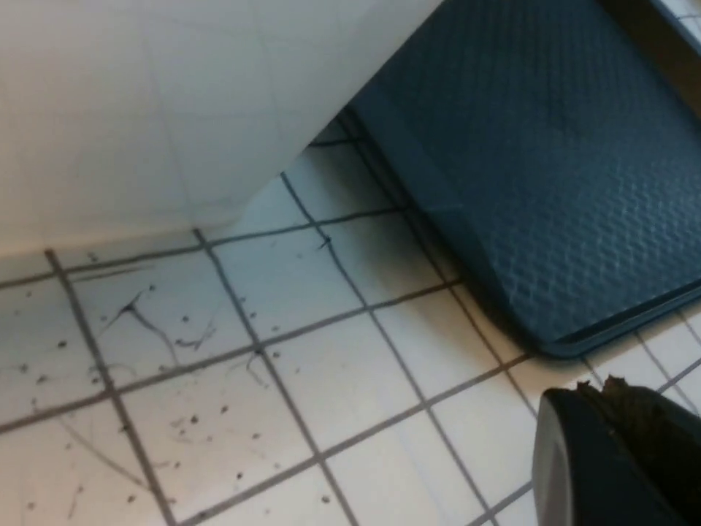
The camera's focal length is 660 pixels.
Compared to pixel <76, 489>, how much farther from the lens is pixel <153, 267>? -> 0.048m
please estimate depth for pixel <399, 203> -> 0.298m
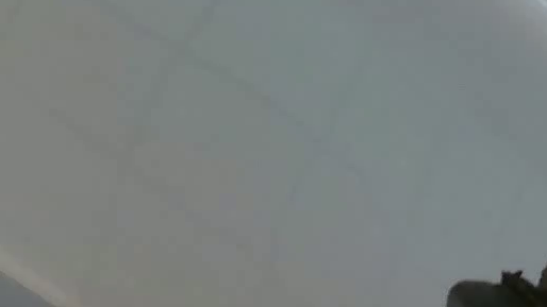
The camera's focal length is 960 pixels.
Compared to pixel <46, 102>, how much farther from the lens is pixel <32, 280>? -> 0.047m
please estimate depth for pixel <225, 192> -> 0.184m
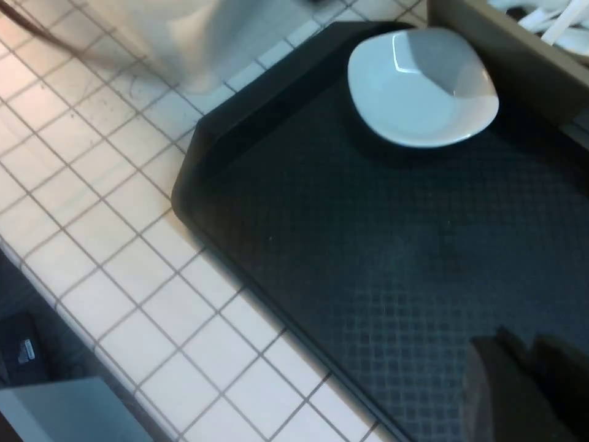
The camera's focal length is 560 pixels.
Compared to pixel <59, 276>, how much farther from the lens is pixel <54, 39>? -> 0.115m
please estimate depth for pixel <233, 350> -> 0.431m
